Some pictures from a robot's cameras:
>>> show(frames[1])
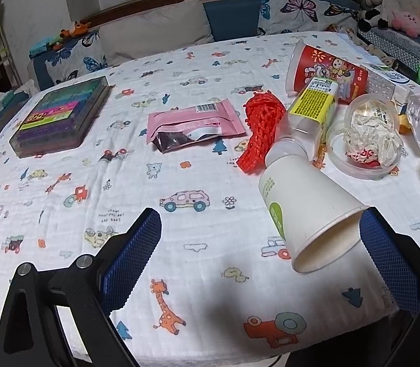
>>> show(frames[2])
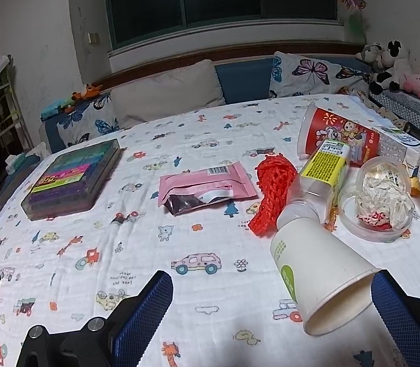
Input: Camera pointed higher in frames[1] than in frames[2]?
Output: No
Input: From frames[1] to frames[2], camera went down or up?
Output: Up
